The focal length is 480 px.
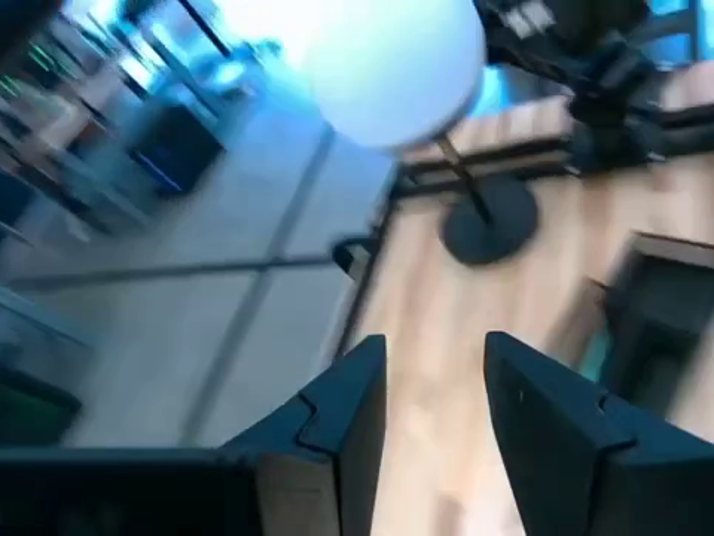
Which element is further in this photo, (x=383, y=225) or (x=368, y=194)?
(x=368, y=194)

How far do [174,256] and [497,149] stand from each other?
273.4 centimetres

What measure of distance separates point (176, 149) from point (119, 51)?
2.981 ft

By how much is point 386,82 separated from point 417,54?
0.04 metres

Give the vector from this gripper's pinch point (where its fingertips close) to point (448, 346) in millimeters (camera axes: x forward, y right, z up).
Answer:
(529, 104, -84)

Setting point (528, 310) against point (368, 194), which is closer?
point (528, 310)

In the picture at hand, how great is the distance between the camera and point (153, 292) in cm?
300.1

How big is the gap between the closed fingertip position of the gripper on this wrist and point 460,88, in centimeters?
44.2

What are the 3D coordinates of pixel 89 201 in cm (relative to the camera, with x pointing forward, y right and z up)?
(373.4, -197.6, 49.2)

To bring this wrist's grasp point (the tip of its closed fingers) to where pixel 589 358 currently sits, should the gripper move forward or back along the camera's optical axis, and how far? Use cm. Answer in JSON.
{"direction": "forward", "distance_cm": 40.2}

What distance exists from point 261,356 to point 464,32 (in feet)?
6.04

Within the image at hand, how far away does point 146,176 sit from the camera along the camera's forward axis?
3.90 metres

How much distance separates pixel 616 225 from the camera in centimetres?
60.3

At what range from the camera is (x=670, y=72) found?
691mm

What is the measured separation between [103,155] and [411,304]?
321.5 centimetres

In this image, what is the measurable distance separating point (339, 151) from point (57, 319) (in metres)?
1.87

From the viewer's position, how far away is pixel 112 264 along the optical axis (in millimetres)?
3562

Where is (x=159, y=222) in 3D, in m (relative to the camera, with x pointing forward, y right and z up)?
(3.588, -1.410, 0.326)

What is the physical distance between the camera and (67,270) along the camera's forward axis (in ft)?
12.96

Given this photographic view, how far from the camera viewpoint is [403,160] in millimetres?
908

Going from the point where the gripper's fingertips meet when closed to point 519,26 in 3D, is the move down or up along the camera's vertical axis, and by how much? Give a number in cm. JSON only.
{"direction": "up", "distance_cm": 25.5}

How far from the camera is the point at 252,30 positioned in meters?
4.22

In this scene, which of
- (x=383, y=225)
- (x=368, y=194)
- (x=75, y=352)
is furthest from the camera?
(x=75, y=352)

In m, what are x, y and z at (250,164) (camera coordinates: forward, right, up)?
(3.377, -0.720, 0.708)

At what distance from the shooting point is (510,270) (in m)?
0.65

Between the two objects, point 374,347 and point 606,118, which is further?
point 606,118

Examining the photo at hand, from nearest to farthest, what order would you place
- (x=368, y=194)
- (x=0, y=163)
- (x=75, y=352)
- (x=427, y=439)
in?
(x=427, y=439), (x=368, y=194), (x=75, y=352), (x=0, y=163)
